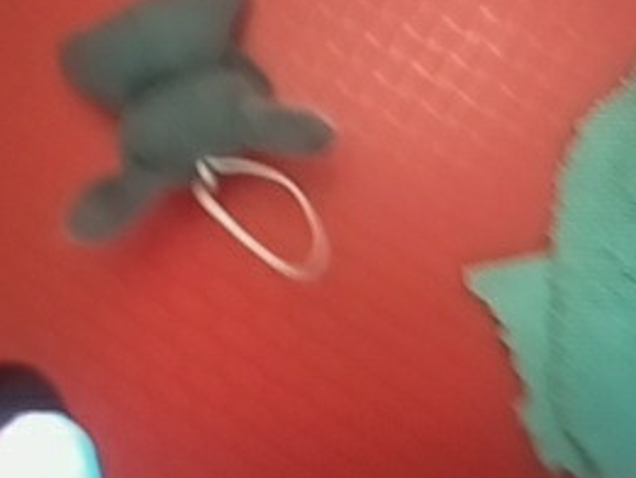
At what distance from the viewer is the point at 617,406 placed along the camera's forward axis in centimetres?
22.6

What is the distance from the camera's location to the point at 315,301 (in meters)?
0.241

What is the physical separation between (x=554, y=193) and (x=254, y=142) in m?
0.091

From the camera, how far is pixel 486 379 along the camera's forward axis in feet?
0.775

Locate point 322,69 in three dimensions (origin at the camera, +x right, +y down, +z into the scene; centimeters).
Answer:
(0.1, -5.0, 23.8)

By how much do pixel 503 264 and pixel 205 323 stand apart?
0.089 metres

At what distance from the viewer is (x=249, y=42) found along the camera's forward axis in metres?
0.240

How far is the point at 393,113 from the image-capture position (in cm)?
23.6

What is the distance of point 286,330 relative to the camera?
242 millimetres

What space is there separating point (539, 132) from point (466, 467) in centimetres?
9.9

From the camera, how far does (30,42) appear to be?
0.249 m

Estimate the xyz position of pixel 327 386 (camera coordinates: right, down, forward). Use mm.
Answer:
(3, 43, 241)

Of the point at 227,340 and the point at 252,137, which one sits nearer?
the point at 252,137

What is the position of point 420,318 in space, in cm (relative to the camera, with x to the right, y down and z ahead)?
(2.9, 2.3, 23.7)

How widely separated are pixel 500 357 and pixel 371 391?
0.127 ft

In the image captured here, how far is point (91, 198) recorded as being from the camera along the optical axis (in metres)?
0.202

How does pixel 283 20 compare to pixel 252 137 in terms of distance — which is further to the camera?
pixel 283 20

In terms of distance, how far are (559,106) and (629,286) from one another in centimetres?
5.6

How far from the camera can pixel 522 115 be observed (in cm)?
23.2

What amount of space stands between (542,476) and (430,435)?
3.4 cm
